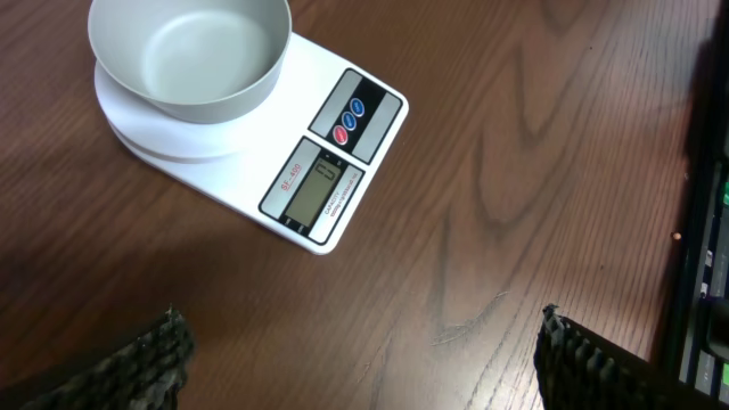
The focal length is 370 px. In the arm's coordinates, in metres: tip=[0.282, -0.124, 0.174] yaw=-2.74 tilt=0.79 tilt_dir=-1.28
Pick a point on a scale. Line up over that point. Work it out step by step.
Scale: pixel (285, 163)
Going straight down, the gripper lands at: (335, 332)
Gap right in the image ~ -0.044 m
Gap up in the image ~ 0.120 m
Image right, in the arm's axes = (cos(yaw), sin(yaw)) = (cos(-2.74), sin(-2.74)) = (-0.920, -0.391)
Image up, in the arm's axes = (-sin(yaw), cos(yaw)) = (0.391, -0.920)
Move = gap right * image right + gap up * image up = -0.044 * (-0.920, -0.391) + 0.120 * (0.391, -0.920) = (0.087, -0.093) m
New position = tip + move = (0.282, -0.124) + (0.087, -0.093) = (0.369, -0.217) m
Distance to move = sqrt(0.087**2 + (-0.093)**2) = 0.127 m
Lined up before the move (within 0.02 m)? 0.127 >= 0.02, so no
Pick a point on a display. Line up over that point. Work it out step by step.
Display: pixel (302, 211)
Going straight down, the gripper lands at: (335, 332)
Gap right in the image ~ -0.029 m
Gap up in the image ~ 0.084 m
Image right, in the arm's axes = (cos(yaw), sin(yaw)) = (cos(-2.74), sin(-2.74)) = (-0.920, -0.391)
Image up, in the arm's axes = (-sin(yaw), cos(yaw)) = (0.391, -0.920)
Move = gap right * image right + gap up * image up = -0.029 * (-0.920, -0.391) + 0.084 * (0.391, -0.920) = (0.060, -0.066) m
New position = tip + move = (0.282, -0.124) + (0.060, -0.066) = (0.342, -0.190) m
Distance to move = sqrt(0.060**2 + (-0.066)**2) = 0.089 m
Lined up before the move (within 0.02 m)? 0.089 >= 0.02, so no
